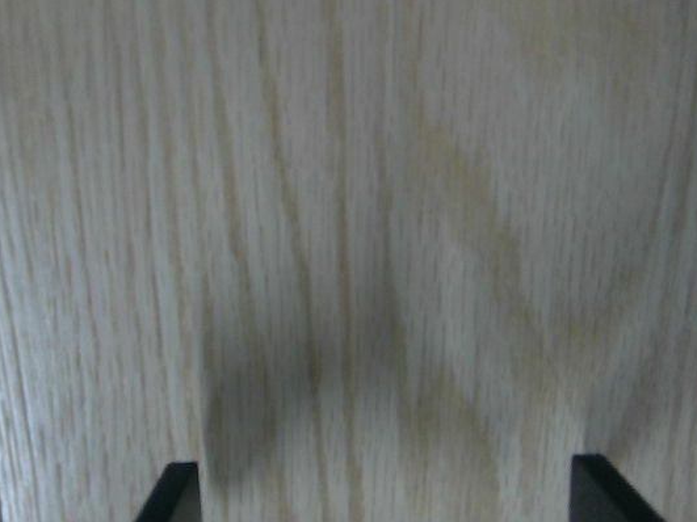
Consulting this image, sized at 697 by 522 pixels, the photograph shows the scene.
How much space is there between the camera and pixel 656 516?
118mm

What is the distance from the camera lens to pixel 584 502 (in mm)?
139

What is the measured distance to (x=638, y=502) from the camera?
4.85 inches

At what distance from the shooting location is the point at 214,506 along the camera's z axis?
0.183 metres

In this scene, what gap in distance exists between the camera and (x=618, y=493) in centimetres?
12.7

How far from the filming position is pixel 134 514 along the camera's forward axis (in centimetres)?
17.2

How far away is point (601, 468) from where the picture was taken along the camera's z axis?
139mm
